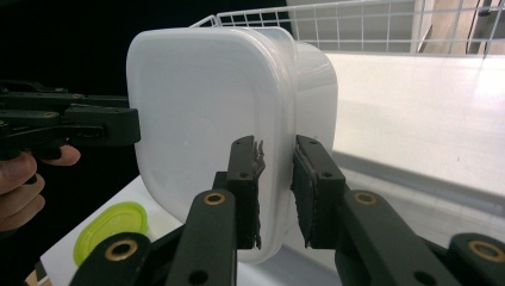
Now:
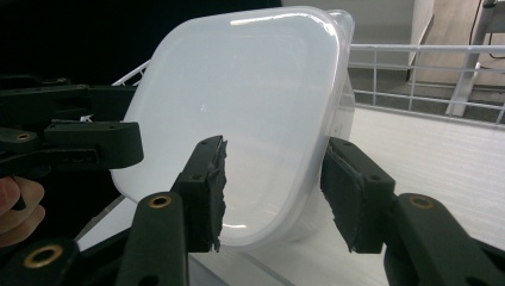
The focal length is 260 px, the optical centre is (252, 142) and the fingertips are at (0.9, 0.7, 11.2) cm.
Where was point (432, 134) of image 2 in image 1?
[429, 72]
